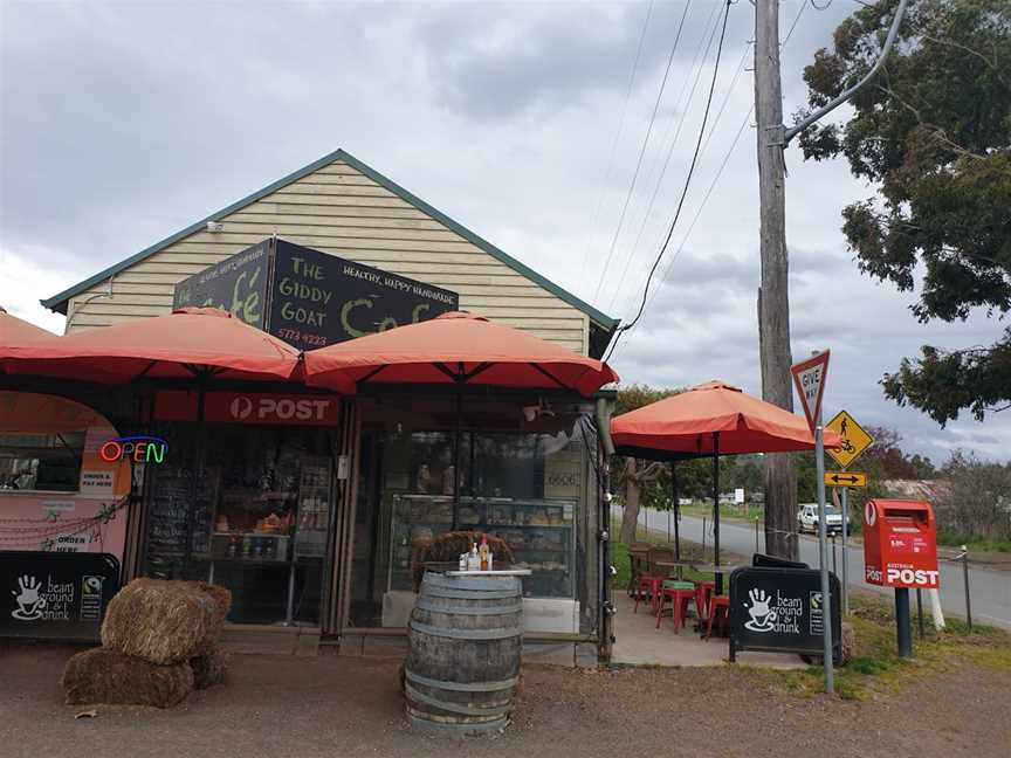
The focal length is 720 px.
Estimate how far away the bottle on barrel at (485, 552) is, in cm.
518.8
